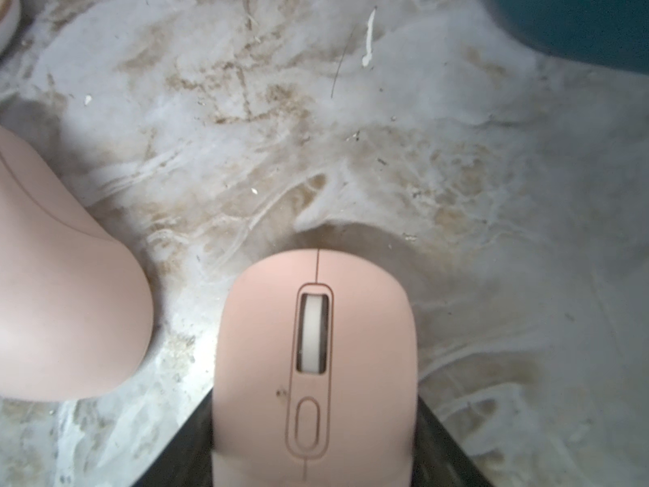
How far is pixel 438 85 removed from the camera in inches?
3.79

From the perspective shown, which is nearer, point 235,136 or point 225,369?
point 225,369

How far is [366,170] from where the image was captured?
9.8cm

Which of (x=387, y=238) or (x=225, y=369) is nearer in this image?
(x=225, y=369)

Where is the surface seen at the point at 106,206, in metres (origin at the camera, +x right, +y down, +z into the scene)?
(-0.087, -0.014, 0.104)

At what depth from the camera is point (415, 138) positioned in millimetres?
97

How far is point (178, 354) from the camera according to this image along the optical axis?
10.4cm

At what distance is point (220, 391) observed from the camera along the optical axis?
0.070 metres

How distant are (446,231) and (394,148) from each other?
33mm

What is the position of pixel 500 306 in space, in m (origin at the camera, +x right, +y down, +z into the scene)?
(0.060, 0.020, 0.097)

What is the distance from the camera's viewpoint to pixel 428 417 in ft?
0.261

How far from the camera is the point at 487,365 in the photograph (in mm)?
97

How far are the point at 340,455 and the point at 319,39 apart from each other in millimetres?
120

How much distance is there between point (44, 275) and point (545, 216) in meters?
0.160

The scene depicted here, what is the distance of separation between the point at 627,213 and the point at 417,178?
68 millimetres

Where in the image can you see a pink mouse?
(315,338)

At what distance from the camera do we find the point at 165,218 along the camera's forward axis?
103mm

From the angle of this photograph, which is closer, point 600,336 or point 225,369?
point 225,369
